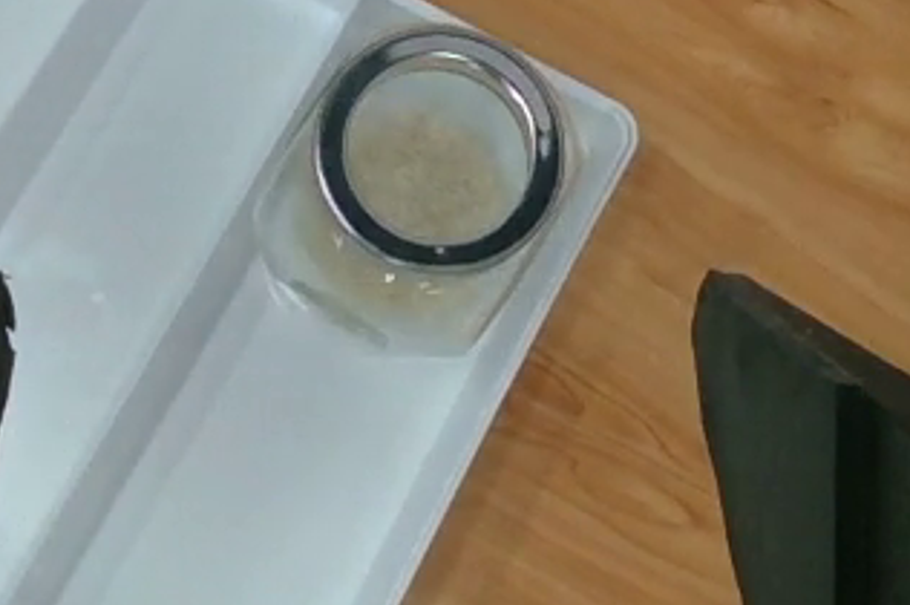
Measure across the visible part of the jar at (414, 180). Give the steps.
Actual size ≈ 7.0 cm
Edge pixels: (305, 115), (530, 250)
Size in the image = √((530 − 305)² + (250 − 115)²) = 262 px
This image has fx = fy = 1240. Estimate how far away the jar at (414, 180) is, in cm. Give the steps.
Distance from the camera = focal length × actual size / size in the image = 1240 × 7.0 / 262 = 33.1 cm
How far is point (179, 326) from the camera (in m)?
0.42
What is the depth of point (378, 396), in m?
0.42
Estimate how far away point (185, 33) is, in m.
0.45
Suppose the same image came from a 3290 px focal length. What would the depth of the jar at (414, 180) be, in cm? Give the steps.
Distance from the camera = focal length × actual size / size in the image = 3290 × 7.0 / 262 = 87.9 cm
